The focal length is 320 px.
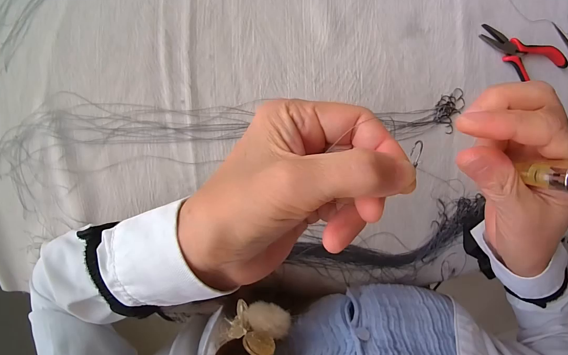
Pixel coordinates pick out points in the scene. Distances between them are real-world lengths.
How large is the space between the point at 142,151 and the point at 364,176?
0.20 m

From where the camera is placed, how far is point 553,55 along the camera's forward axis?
0.739ft

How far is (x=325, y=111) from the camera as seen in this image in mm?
142

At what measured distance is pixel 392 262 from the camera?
27.9 centimetres

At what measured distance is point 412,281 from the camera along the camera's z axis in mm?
288

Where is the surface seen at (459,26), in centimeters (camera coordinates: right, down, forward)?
(14.9, -13.1, 22.7)

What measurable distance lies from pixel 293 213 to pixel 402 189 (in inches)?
1.76

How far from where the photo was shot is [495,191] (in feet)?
0.39

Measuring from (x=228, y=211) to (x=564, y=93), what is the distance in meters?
0.37

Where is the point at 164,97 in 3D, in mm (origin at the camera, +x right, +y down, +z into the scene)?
(-96, -58, 237)

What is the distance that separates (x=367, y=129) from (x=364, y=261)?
174 mm

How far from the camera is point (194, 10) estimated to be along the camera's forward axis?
218mm

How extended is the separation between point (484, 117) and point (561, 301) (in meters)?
0.23

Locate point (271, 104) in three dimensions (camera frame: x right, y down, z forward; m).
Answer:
(-0.006, -0.033, 0.146)

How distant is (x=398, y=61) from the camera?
23.6 centimetres

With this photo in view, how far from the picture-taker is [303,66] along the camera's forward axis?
235 millimetres

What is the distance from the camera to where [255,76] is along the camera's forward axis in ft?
0.77
